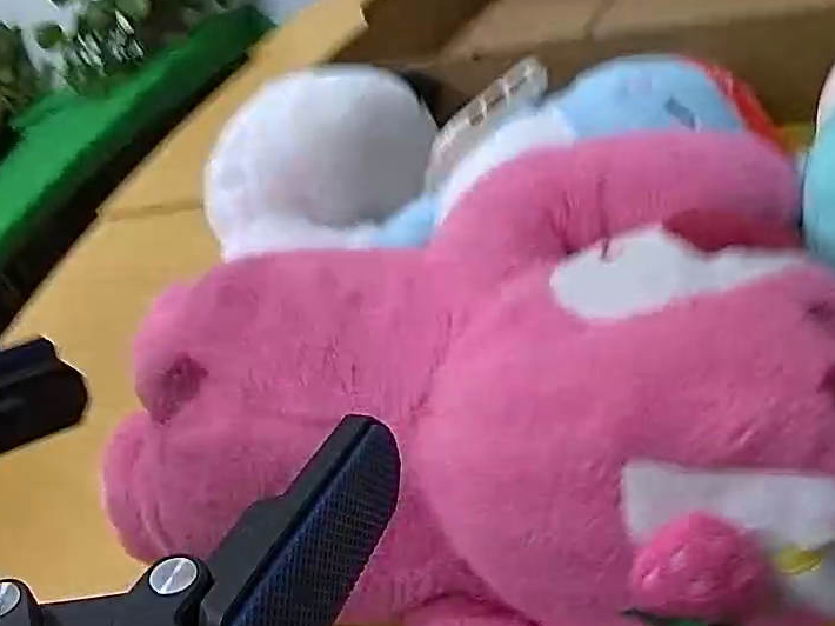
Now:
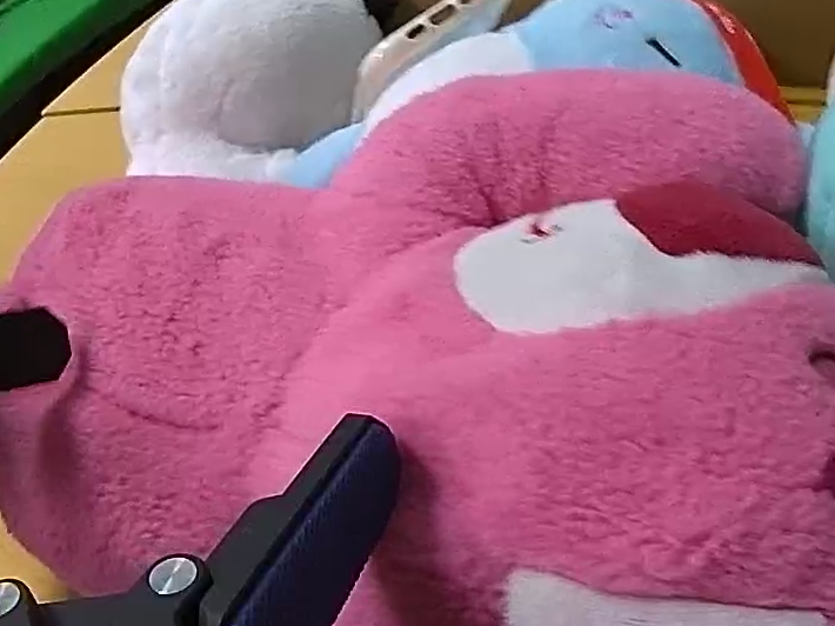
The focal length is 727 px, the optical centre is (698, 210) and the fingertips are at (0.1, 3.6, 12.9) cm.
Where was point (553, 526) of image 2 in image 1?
[648, 432]
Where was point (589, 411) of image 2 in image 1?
[661, 358]
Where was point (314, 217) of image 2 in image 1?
[428, 265]
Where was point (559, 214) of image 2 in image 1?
[619, 240]
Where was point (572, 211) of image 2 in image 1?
[628, 237]
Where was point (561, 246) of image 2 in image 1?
[625, 261]
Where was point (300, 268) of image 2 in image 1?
[425, 301]
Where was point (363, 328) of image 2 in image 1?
[487, 334]
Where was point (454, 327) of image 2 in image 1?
[557, 323]
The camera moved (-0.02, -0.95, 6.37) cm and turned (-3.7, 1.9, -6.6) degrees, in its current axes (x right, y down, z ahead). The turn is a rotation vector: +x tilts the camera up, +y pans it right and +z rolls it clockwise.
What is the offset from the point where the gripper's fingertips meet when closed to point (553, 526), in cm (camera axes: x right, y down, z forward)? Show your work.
Match in image 1: (648, 432)
Lens distortion: too large to triangulate
Estimated depth ≈ 10.1 cm
Right of the camera ≈ -2.2 cm
Down from the camera ≈ 4.8 cm
Offset = (right, down, depth) - fingertips = (-2.2, 4.8, 10.1) - (0.1, 3.6, 12.9) = (-2.3, 1.2, -2.8) cm
Between the fingers? maybe
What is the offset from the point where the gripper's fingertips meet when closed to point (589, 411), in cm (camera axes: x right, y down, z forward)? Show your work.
Match in image 1: (661, 358)
Lens distortion: small
With the camera's turn undone = (661, 358) rotated by (3.7, -1.9, 6.6) degrees = (623, 304)
Disparity in y = 304 - 411 = -107 px
Pixels from centre = 304 - 210 = 94 px
Depth = (focal length × move down - pixels from centre × move ahead) / disparity = (727 × (-0.95) - 94 × 6.37) / (-107) = (-690.65 - 598.78) / (-107) = -1289.43 / (-107) = 12.1 cm
Right of the camera ≈ -1.9 cm
Down from the camera ≈ 3.5 cm
Offset = (right, down, depth) - fingertips = (-1.9, 3.5, 12.1) - (0.1, 3.6, 12.9) = (-2.0, -0.1, -0.8) cm
Between the fingers? yes
